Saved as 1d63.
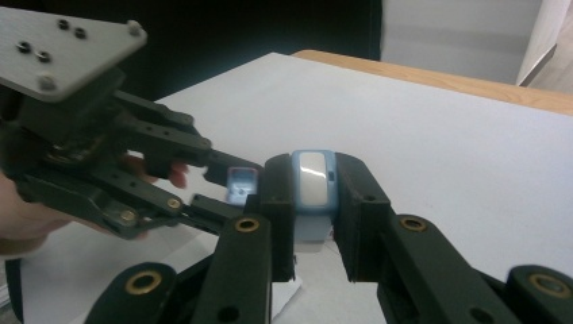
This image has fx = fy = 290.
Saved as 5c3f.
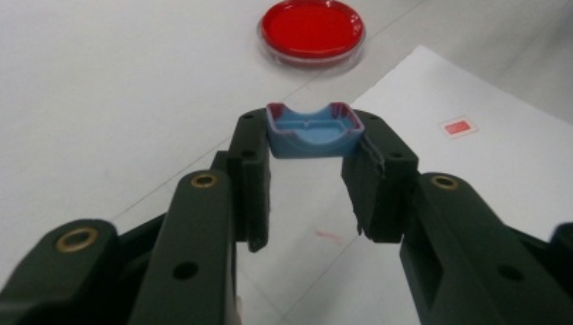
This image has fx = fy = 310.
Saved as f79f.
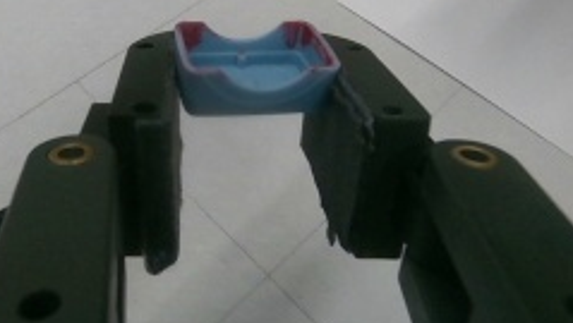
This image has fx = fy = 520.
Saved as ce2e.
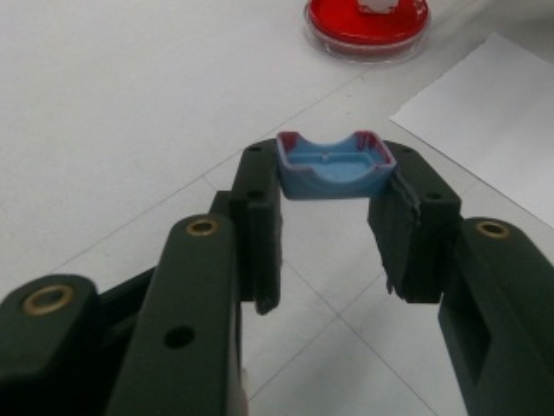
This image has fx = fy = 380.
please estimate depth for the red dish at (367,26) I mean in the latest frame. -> about 0.226 meters
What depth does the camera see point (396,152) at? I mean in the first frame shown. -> about 0.307 meters
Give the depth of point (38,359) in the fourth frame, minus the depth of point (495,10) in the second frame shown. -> -0.216 meters
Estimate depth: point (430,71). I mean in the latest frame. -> about 0.218 meters
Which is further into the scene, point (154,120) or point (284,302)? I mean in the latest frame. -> point (154,120)
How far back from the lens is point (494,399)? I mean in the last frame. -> about 0.058 meters
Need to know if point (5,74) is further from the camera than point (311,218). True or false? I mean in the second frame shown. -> true
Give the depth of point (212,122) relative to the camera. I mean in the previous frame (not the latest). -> about 0.167 meters
